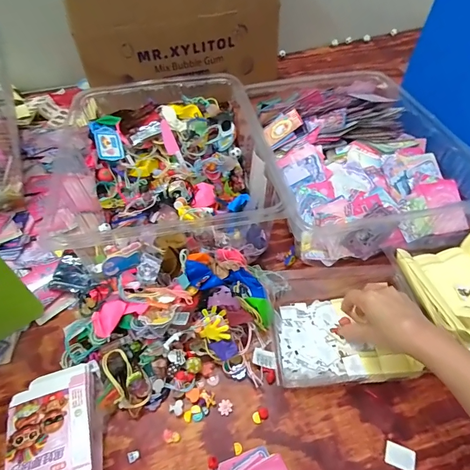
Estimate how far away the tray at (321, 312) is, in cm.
50.3
